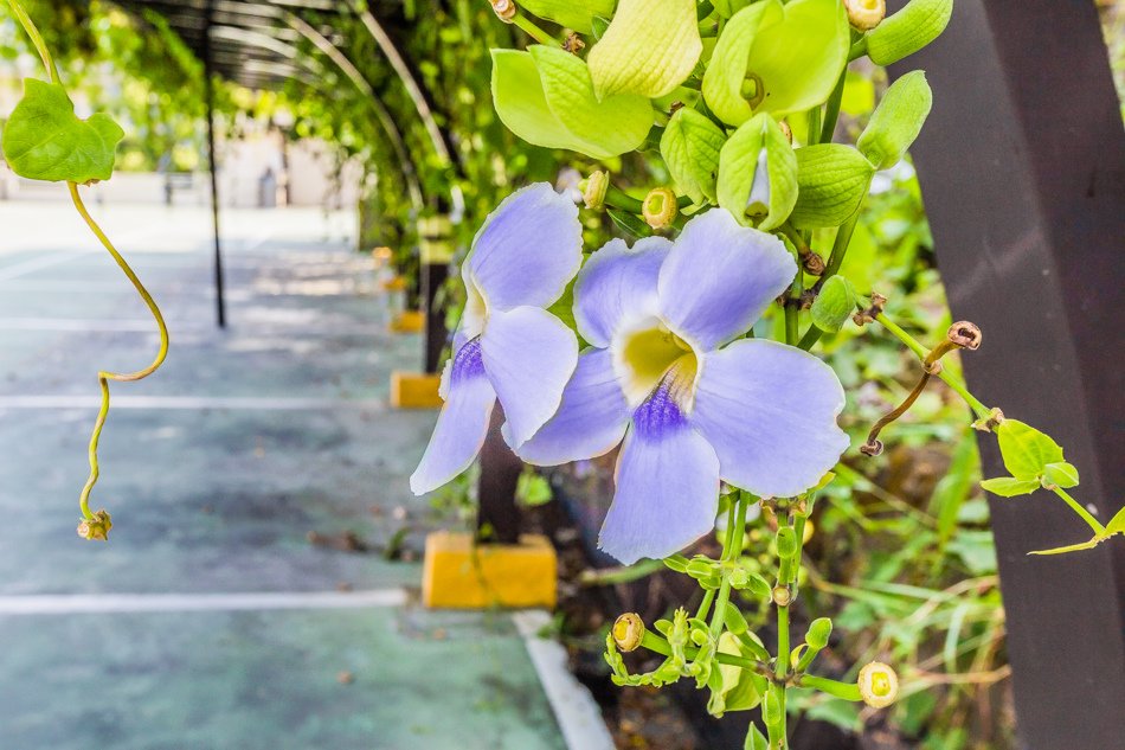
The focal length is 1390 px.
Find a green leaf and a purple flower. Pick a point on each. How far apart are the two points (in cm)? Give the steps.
Green leaf: pixel (564, 104), depth ≈ 30.6 cm
Purple flower: pixel (689, 384), depth ≈ 32.5 cm
Offset in the image plane ≈ 6.8 cm
Depth offset = 32.5 - 30.6 = 1.9 cm
Total distance = sqrt(offset in the image plane^2 + depth offset^2) = sqrt(6.8^2 + 1.9^2) = 7.1 cm
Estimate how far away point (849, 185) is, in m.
0.308
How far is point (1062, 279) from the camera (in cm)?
42.8
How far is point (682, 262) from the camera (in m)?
0.305
